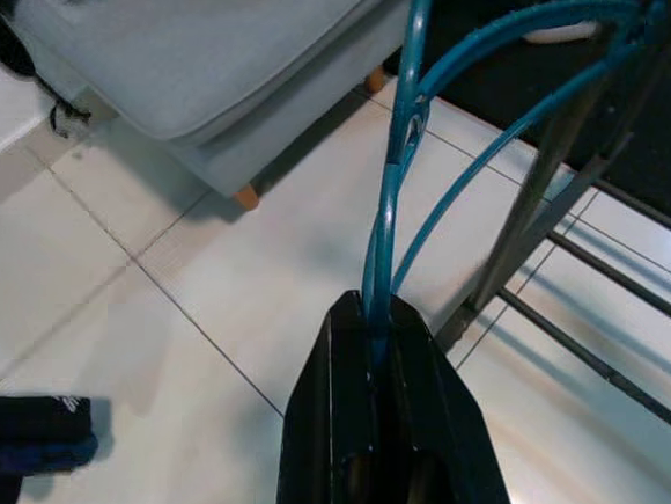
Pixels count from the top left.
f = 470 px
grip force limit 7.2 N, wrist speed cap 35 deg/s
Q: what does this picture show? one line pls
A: A view down a black gripper at blue loops, with a tiled floor, a grey padded seat and a dark metal rack around it.
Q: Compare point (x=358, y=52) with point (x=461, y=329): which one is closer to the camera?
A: I'd say point (x=461, y=329).
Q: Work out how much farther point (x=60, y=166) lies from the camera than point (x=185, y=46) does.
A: 0.37 metres farther.
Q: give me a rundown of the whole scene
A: A black gripper points out over a light tiled floor with blue cord-like loops at its tip. A grey upholstered seat with wooden legs is at the top left, and a dark metal frame with bars is on the right. Some dark items sit at the lower left edge.
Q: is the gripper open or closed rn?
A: The jaws look closed, or nearly so, around a blue cord or wire.
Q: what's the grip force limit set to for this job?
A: 7.2 N
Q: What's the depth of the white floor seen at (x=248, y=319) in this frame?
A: Roughly 0.81 metres from the viewpoint.
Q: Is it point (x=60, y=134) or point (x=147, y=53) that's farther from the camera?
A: It would be point (x=60, y=134).
